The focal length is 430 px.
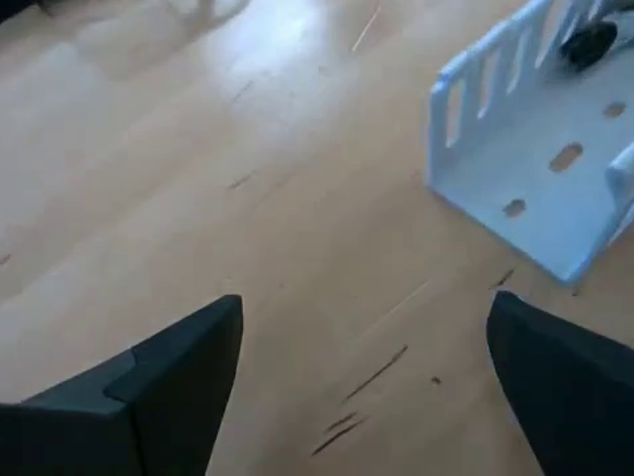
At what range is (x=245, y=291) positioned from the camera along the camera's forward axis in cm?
13.1

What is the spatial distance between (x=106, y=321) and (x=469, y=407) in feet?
0.361

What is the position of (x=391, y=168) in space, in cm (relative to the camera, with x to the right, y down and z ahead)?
(2.5, -2.3, 14.1)

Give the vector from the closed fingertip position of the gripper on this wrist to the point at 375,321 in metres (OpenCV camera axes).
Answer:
(0.005, 0.003, 0.009)

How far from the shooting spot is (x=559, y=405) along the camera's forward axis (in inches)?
3.04

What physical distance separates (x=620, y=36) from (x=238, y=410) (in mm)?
172

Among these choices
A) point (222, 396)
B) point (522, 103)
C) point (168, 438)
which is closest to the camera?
point (168, 438)

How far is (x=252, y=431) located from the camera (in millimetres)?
111

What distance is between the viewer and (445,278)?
0.394 feet

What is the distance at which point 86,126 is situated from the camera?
0.183m

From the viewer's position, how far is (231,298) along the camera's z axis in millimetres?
104

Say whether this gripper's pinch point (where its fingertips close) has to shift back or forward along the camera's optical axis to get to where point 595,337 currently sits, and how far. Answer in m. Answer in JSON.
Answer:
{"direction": "back", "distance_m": 0.030}

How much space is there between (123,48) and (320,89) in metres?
0.107

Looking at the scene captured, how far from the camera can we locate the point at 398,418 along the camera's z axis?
106 millimetres

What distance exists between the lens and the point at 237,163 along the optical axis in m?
0.155

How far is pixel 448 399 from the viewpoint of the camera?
0.346 ft

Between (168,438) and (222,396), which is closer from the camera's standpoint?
(168,438)

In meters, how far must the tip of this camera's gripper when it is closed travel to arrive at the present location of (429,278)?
0.025

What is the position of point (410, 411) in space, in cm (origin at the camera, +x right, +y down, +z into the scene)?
(2.3, 4.3, 10.6)

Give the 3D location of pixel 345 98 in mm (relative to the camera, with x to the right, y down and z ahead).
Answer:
(11, -52, 160)

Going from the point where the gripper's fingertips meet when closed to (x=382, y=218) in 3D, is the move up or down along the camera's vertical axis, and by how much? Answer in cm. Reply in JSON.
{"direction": "up", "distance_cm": 2.6}

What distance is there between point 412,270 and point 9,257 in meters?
0.145

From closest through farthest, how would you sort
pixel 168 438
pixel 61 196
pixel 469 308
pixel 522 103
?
pixel 168 438 < pixel 469 308 < pixel 522 103 < pixel 61 196

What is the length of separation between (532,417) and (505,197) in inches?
2.58

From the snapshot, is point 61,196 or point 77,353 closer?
point 77,353

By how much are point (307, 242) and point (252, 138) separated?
0.051 m

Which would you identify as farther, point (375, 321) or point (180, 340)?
point (375, 321)
